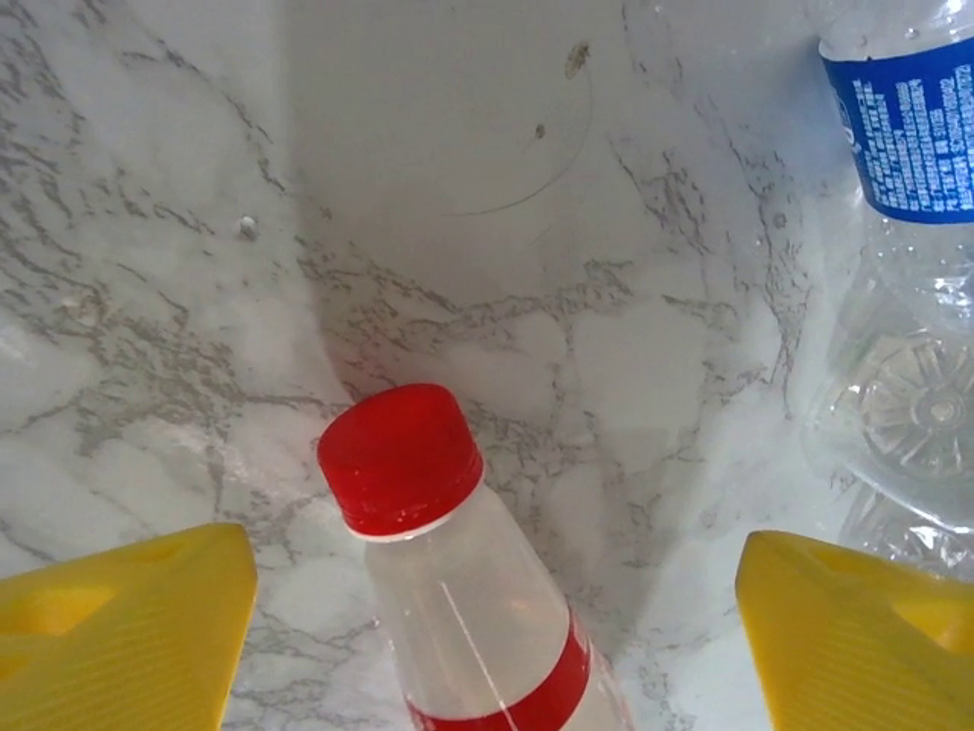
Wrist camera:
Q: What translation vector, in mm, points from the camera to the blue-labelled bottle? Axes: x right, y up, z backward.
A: (90, 48, -126)
